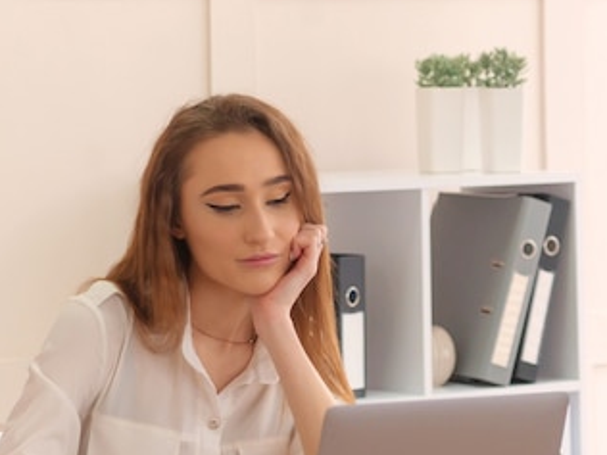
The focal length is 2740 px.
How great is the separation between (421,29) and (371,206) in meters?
0.56

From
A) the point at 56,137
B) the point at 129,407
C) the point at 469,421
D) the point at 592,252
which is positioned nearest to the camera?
the point at 469,421

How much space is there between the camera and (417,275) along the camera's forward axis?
210 inches

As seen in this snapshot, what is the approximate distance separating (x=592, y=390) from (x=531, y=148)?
59 centimetres

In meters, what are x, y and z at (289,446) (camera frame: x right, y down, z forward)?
(-0.02, 0.30, 3.77)

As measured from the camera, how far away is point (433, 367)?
5.49 meters

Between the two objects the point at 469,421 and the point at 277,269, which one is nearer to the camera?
the point at 469,421

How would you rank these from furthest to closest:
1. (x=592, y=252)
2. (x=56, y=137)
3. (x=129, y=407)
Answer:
(x=592, y=252) → (x=56, y=137) → (x=129, y=407)

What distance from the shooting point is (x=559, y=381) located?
5622 millimetres

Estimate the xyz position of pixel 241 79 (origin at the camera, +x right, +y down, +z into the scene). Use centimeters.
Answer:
(-13, -30, 550)

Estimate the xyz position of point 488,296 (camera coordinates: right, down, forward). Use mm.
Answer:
(370, 138, 5497)

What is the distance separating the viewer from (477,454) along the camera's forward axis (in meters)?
2.83

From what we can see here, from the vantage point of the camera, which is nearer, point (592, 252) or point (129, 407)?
point (129, 407)

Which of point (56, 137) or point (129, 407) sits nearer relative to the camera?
point (129, 407)

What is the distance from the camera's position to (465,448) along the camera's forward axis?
2.82 meters

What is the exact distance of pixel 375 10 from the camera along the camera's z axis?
5772 millimetres

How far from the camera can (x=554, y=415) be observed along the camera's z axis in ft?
9.46

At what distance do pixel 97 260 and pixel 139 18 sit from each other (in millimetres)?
478

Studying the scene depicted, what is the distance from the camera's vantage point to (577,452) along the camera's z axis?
18.6ft

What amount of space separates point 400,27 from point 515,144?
0.41 meters

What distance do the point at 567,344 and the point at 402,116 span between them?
0.62 meters

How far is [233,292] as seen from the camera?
12.4 ft

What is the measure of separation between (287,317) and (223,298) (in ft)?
0.38
